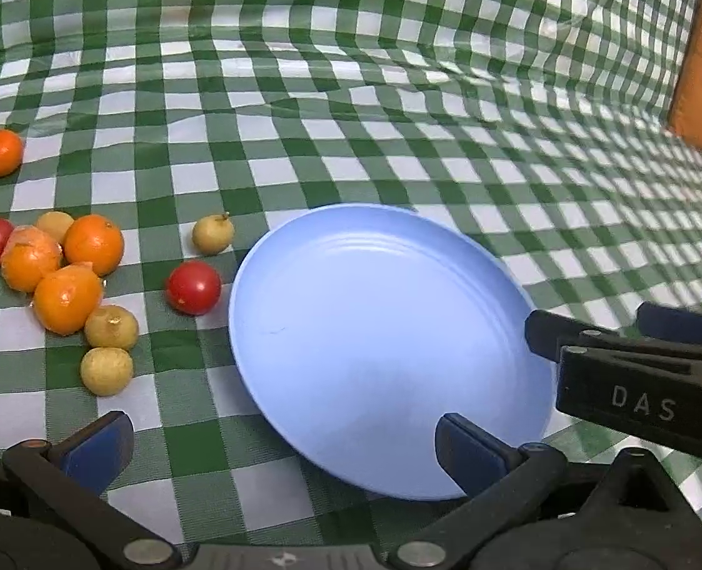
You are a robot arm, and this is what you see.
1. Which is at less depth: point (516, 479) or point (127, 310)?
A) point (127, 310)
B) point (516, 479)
B) point (516, 479)
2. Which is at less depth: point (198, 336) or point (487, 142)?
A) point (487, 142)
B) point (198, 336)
B) point (198, 336)
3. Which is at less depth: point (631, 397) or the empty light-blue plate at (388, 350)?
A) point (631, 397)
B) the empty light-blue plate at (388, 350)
A) point (631, 397)
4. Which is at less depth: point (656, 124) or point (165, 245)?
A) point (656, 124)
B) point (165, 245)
B) point (165, 245)
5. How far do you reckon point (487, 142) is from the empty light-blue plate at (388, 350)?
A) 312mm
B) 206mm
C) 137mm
A) 312mm
